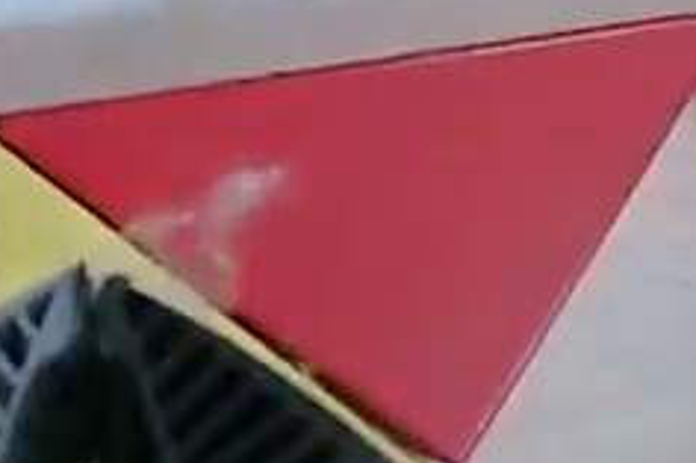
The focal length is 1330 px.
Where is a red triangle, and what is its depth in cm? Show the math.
Pixel: (390, 213)
Endpoints: (360, 66), (414, 443)
Apparent size = √((414 - 360)² + (443 - 66)²) = 381 px
True size ≈ 4.2 cm
Distance = focal length × true size / apparent size = 1330 × 4.2 / 381 = 14.7 cm
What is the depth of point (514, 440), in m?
0.155
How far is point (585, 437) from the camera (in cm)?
15.7
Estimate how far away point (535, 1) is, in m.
0.163
